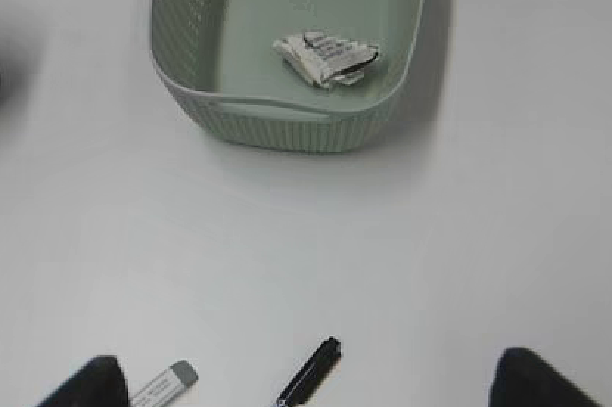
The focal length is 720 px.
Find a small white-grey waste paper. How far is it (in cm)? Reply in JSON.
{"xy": [328, 61], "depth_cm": 46.5}
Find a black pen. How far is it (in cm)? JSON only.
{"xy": [295, 395], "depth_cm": 42.4}
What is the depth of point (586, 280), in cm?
45.2
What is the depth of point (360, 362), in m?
0.438
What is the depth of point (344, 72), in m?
0.464
